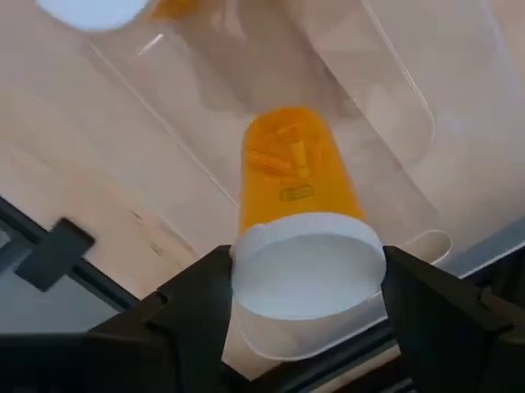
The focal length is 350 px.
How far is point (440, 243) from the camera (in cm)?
23.2
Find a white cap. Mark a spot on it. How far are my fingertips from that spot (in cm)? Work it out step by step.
Where the fingertips would meet: at (312, 258), depth ≈ 10.9 cm
White cap: at (310, 265), depth ≈ 9.8 cm
Forward = object depth - fingertip depth = 9.8 - 10.9 = -1.1 cm
Right of the fingertips ≈ -0.2 cm
Down from the fingertips ≈ 0.0 cm
Total distance = √(forward² + right² + down²) = √((-1.1)² + (-0.2)² + 0.0²) = 1.1 cm
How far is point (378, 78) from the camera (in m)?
0.18
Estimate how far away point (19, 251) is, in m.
0.23
